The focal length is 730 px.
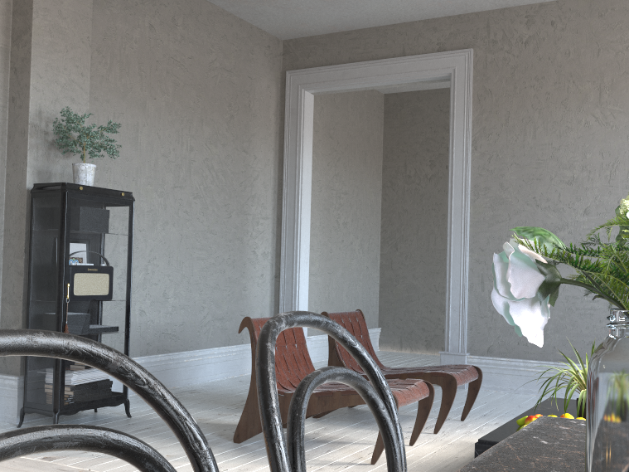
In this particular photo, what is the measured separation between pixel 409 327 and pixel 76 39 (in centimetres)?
550

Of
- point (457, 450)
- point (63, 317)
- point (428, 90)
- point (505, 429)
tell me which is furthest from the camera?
point (428, 90)

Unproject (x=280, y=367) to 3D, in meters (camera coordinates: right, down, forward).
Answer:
(-0.19, 0.75, 4.20)

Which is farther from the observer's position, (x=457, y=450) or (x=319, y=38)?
(x=319, y=38)

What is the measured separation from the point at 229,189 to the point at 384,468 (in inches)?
144

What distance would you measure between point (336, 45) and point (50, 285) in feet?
12.7

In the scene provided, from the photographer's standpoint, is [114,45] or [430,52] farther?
[430,52]

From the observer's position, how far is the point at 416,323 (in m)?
9.07

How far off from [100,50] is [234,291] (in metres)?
2.42

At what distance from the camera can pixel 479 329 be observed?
6.25 m

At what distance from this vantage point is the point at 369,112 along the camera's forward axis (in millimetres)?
9136

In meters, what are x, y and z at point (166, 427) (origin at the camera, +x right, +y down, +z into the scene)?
(-0.90, 1.17, 4.55)

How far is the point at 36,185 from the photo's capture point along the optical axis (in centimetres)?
456

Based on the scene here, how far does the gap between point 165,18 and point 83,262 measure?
2445 mm

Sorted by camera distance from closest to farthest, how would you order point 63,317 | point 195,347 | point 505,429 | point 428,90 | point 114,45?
point 505,429, point 63,317, point 114,45, point 195,347, point 428,90

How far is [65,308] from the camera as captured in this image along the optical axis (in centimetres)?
441

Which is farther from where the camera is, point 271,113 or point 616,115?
point 271,113

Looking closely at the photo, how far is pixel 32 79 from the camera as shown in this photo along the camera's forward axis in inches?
187

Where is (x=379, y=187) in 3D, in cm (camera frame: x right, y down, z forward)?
(83, -62, 938)

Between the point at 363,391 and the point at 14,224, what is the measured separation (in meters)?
4.11

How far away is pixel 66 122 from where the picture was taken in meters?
4.60

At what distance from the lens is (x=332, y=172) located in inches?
329

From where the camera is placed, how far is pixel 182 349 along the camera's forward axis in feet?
20.4
